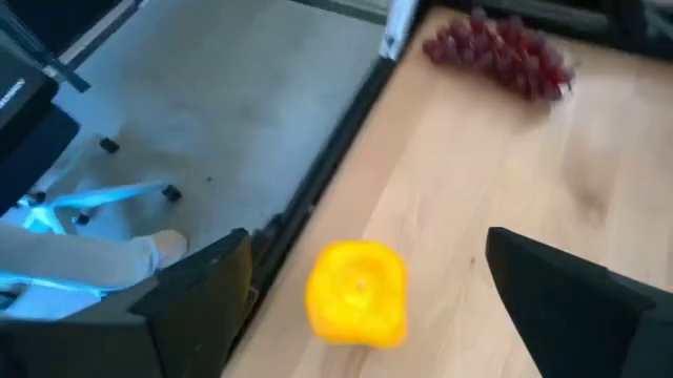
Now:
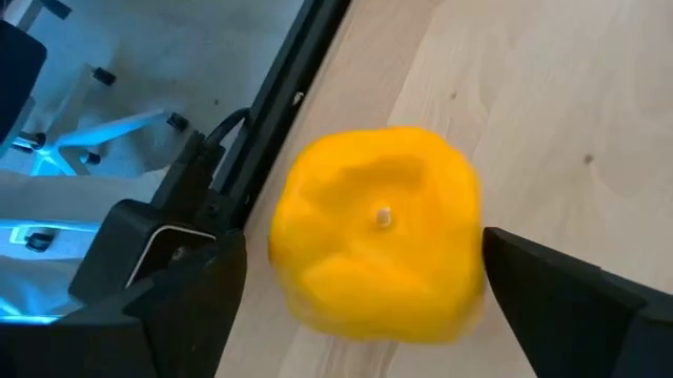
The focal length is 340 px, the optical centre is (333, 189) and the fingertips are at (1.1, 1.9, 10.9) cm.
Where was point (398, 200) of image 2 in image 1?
[371, 278]
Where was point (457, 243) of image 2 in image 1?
[394, 301]
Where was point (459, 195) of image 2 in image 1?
[398, 278]
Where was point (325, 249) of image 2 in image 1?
[333, 299]
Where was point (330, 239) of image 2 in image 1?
[335, 294]
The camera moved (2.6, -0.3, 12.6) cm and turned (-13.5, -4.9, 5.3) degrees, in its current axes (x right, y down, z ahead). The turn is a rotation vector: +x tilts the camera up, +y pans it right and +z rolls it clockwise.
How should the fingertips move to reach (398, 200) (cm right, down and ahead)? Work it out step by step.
In image 1: (371, 278)
Lens distortion: small
Corrected for the turn = (371, 278) rotated by (13.5, 4.9, -5.3) degrees = (404, 192)
Disparity in y = 192 − 200 = -8 px, too small to triangulate
Depth ≈ 9.9 cm
Right of the camera = (x − centre x) × depth / focal length = (398 − 333) × 9.9 / 340 = 1.9 cm
Down from the camera = (y − centre y) × depth / focal length = (200 − 189) × 9.9 / 340 = 0.3 cm
From the fingertips = (right, down, depth) − fingertips = (1.9, 0.3, 9.9) − (1.1, 1.9, 10.9) = (0.8, -1.6, -1.0) cm
Between the fingers? no
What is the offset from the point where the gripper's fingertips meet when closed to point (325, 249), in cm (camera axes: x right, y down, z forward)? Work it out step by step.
In image 1: (333, 299)
Lens distortion: small
Corrected for the turn = (333, 299) rotated by (13.5, 4.9, -5.3) degrees = (368, 214)
Disparity in x = 368 − 325 = 43 px
Pixels from centre = 368 − 333 = 35 px
Depth = (focal length × move right − pixels from centre × move ahead) / disparity = (340 × 2.6 − 35 × 12.6) / 43 = (884 − 441) / 43 = 443 / 43 = 10.3 cm
Right of the camera = (x − centre x) × depth / focal length = (325 − 333) × 10.3 / 340 = -0.2 cm
Down from the camera = (y − centre y) × depth / focal length = (249 − 189) × 10.3 / 340 = 1.8 cm
From the fingertips = (right, down, depth) − fingertips = (-0.2, 1.8, 10.3) − (1.1, 1.9, 10.9) = (-1.3, -0.1, -0.6) cm
Between the fingers? yes
